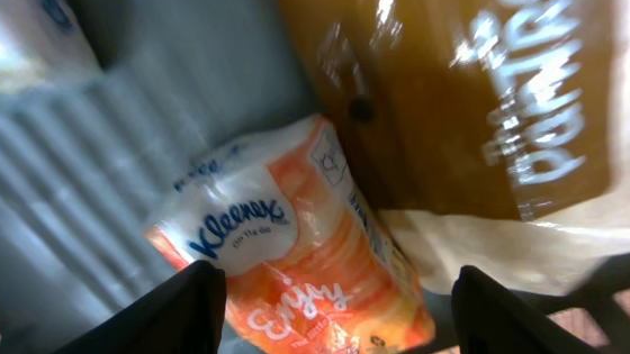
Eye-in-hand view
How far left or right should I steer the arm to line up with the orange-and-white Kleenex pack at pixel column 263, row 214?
0.6 inches to the left.
